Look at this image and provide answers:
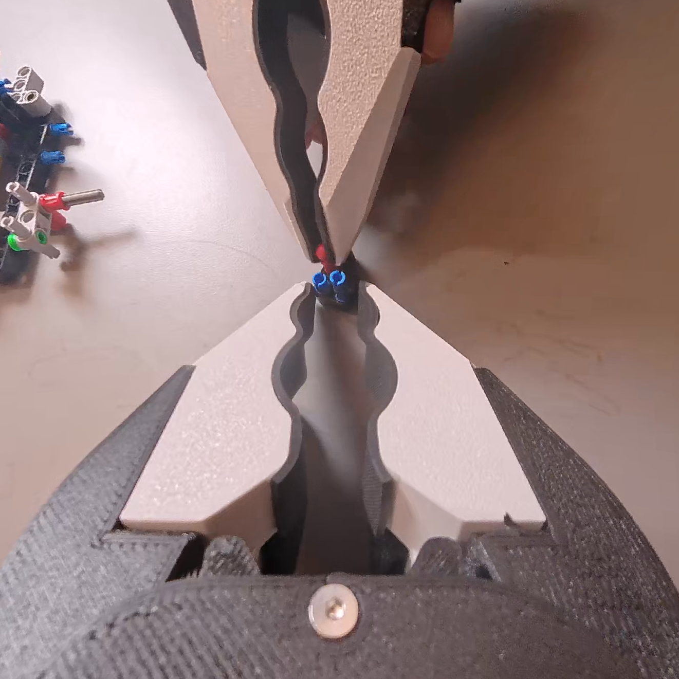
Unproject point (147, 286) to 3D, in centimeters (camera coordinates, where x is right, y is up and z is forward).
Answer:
(-7.9, 2.2, 16.8)

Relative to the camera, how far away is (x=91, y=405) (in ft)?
0.516

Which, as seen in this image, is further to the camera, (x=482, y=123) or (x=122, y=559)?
(x=482, y=123)

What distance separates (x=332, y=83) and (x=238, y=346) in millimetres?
73

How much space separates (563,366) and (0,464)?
0.676ft

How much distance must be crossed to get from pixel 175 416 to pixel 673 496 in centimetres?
14.5

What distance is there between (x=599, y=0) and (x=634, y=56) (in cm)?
3.4

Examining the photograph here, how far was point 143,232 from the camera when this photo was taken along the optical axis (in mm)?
175

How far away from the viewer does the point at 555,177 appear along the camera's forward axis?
160mm

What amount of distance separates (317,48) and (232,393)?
128 mm

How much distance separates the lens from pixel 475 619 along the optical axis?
0.051 meters

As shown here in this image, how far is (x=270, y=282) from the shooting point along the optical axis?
0.533ft

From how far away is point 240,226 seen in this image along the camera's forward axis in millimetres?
171

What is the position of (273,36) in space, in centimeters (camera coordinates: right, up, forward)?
(-1.9, 8.5, 11.4)

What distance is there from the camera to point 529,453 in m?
0.076

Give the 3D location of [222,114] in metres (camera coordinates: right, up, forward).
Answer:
(-0.054, 0.104, 0.187)

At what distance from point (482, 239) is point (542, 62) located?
3.48 inches

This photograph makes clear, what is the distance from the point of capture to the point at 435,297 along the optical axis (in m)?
0.153

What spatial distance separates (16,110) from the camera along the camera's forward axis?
7.08 inches
